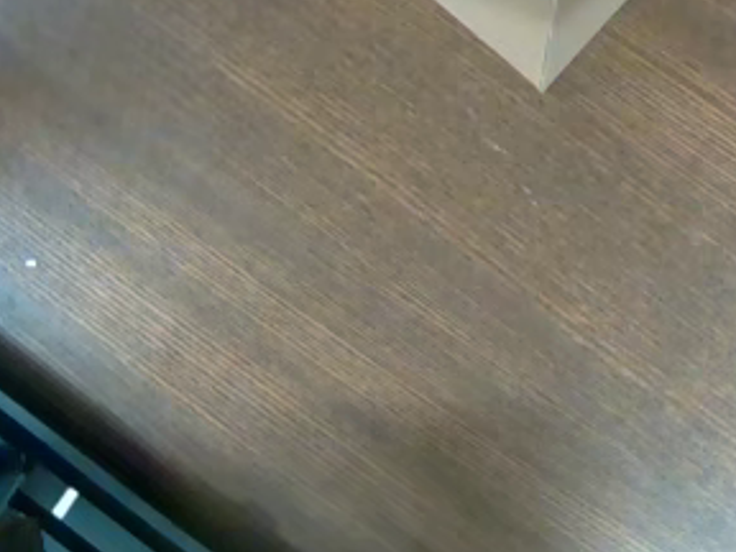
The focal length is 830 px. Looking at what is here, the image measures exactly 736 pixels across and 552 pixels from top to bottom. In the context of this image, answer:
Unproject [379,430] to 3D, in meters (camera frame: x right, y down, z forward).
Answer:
(0.006, 0.061, 0.332)

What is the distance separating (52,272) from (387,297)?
14.1 cm

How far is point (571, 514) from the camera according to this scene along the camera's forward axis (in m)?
0.317

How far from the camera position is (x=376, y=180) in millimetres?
337

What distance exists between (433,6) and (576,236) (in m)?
0.111

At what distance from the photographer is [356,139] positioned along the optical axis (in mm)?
339

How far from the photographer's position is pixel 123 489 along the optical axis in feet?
1.087

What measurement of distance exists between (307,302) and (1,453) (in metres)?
0.128

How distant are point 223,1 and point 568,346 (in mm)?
202

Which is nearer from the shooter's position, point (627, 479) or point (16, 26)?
point (627, 479)

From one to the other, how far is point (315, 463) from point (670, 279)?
0.518ft

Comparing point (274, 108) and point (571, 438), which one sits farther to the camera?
point (274, 108)

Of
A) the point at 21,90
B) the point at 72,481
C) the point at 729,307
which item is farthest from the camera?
the point at 21,90

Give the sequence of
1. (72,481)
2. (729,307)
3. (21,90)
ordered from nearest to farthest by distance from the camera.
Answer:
1. (729,307)
2. (72,481)
3. (21,90)

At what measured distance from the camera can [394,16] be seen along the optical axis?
13.32 inches

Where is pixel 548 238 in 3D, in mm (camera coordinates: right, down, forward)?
(72, -15, 323)

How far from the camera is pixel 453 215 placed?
330 mm

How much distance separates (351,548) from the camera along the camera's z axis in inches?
13.06

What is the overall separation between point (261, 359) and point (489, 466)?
100 millimetres

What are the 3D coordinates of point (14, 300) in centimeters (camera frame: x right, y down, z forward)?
(-14.6, 1.0, 36.2)

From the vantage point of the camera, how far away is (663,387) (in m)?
0.313

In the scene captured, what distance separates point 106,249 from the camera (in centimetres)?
35.6

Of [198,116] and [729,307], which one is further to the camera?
[198,116]
